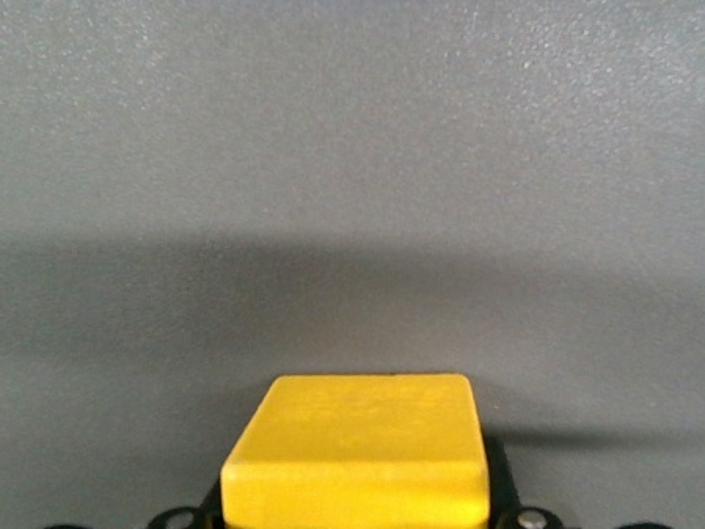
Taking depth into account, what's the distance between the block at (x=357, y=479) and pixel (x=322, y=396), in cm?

approx. 3.6 cm

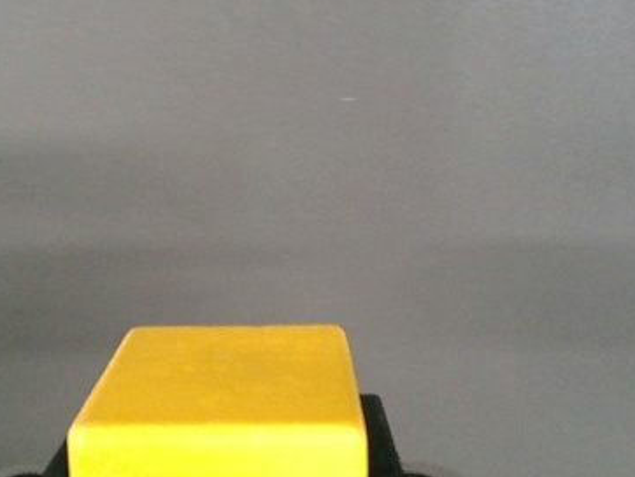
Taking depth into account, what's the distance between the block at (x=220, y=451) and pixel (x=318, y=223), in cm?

approx. 24.9 cm

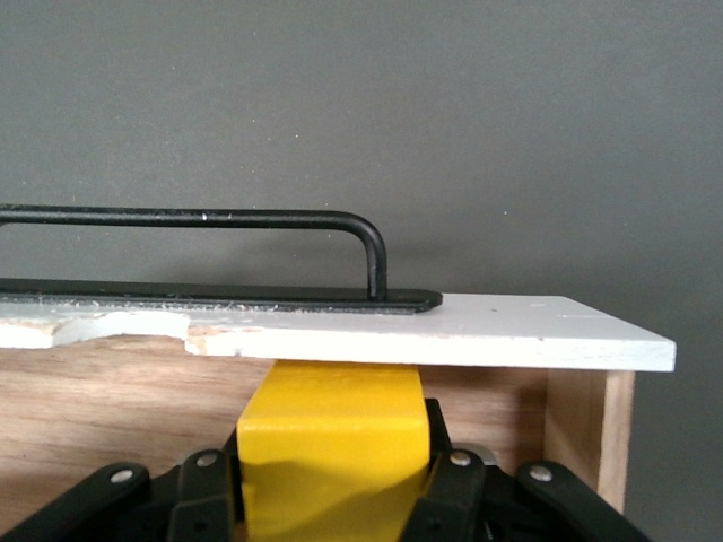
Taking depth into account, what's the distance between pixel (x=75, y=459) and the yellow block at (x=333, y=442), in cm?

approx. 16.0 cm

